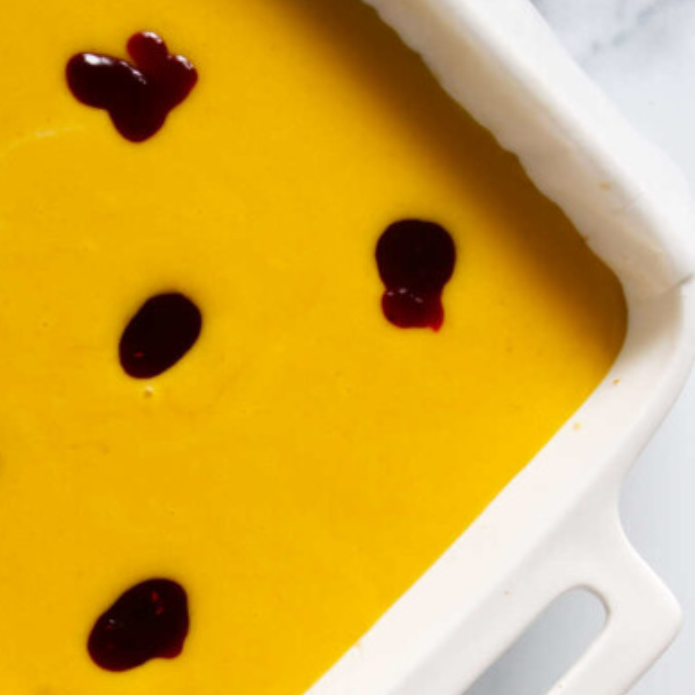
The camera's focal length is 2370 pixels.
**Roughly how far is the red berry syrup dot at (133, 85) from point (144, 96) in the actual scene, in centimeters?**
Approx. 0.4 cm.

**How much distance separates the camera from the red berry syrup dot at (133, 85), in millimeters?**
Approx. 585 mm.

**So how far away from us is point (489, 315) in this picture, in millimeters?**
Approx. 593 mm.

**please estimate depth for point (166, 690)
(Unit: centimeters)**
Approx. 59.0 cm.

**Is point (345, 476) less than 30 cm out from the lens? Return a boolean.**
False

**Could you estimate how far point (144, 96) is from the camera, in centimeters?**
Approx. 58.5 cm.

